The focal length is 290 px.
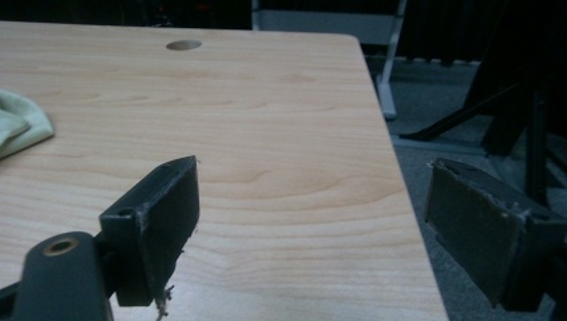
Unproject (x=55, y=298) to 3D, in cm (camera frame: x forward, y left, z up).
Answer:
(4.7, 3.7, -2.3)

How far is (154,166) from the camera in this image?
20.1 cm

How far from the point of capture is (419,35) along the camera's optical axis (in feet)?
5.063

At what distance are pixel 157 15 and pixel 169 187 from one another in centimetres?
173.3

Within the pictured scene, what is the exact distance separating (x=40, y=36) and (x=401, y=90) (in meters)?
1.773

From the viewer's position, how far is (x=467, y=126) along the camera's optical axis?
145.9cm

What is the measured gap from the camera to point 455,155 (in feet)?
4.198

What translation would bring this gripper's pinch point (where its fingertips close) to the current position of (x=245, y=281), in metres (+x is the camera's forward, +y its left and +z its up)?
(0.026, 0.027, -0.051)

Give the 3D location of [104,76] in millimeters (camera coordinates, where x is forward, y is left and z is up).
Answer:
(324, 200, 94)

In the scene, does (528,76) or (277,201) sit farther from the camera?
(528,76)

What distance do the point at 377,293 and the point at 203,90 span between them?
24.6cm

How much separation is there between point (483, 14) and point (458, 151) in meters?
0.699

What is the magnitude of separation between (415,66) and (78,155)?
2.327 m

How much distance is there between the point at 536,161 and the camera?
0.980 meters

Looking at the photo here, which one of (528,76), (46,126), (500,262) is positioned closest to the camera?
(500,262)

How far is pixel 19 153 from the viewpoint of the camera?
212mm

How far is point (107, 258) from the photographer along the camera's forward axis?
62 mm

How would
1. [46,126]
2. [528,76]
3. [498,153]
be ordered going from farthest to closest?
[498,153], [528,76], [46,126]

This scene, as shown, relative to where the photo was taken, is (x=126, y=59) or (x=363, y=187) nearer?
(x=363, y=187)

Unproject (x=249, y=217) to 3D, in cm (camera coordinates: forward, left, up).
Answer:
(16.8, 1.9, -3.3)

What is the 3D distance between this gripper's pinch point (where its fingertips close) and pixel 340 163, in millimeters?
101

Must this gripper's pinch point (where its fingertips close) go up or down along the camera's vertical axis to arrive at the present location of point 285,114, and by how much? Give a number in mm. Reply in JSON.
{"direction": "up", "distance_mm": 48}

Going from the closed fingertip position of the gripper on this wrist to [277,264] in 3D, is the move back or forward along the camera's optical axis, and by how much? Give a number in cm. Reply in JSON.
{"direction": "forward", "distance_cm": 3.3}

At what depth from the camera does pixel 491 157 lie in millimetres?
1270

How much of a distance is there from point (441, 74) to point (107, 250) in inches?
93.05

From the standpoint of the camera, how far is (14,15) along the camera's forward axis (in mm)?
1180

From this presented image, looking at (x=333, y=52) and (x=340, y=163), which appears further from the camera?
(x=333, y=52)
